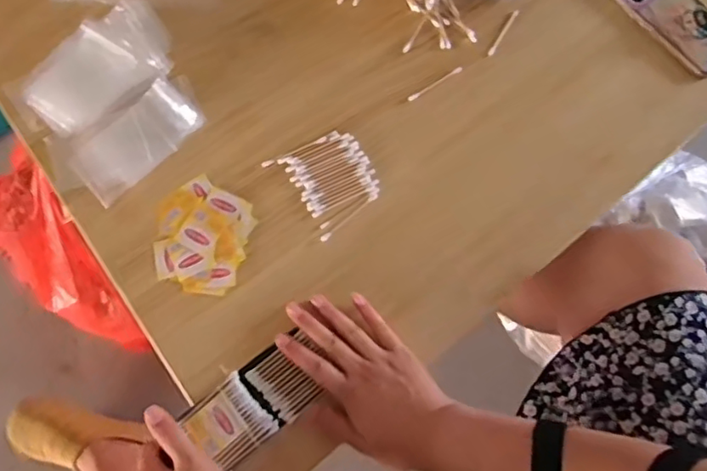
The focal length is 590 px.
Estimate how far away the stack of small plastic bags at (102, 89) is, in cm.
63.5
